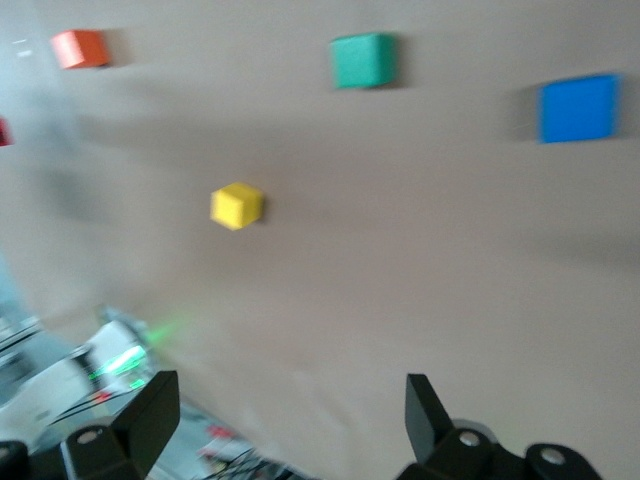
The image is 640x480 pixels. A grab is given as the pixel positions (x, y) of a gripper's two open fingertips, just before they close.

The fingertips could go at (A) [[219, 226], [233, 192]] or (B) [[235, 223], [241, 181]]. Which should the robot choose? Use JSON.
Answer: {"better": "B", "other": "finger_hits_object"}

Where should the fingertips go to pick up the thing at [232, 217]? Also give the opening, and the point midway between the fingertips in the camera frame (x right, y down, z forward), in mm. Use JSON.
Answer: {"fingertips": [[245, 232], [249, 181]], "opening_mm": 90, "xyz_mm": [-115, -52, 596]}

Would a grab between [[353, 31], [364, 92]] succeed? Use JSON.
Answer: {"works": true}

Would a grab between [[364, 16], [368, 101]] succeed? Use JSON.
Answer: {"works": true}

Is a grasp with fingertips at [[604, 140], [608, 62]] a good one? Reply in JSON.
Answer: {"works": true}

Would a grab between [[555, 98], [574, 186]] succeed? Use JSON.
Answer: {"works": false, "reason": "finger_hits_object"}

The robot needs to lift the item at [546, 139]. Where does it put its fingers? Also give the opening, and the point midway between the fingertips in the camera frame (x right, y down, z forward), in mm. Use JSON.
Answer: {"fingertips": [[528, 113], [630, 99]], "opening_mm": 75, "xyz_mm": [227, -120, 342]}

